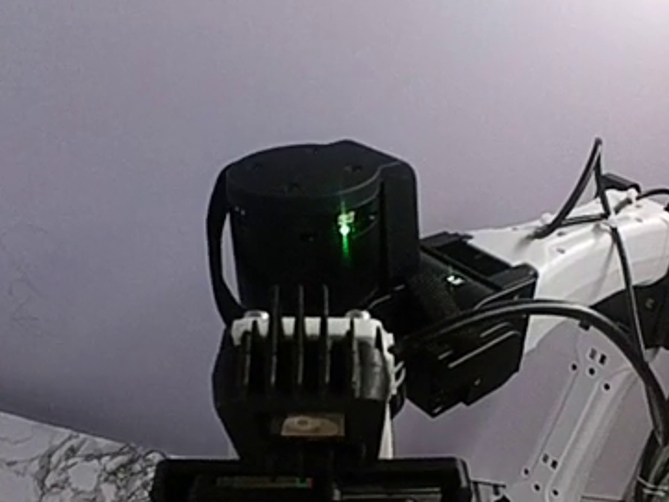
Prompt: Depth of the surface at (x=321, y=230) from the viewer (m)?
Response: 0.215 m

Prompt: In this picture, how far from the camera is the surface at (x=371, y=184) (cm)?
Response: 22.6 cm

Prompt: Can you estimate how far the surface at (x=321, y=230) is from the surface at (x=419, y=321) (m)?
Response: 0.072 m

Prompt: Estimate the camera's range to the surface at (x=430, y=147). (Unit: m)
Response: 0.656 m

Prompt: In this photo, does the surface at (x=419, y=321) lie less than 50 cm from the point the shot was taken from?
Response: Yep

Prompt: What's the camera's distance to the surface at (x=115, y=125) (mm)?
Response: 679 mm

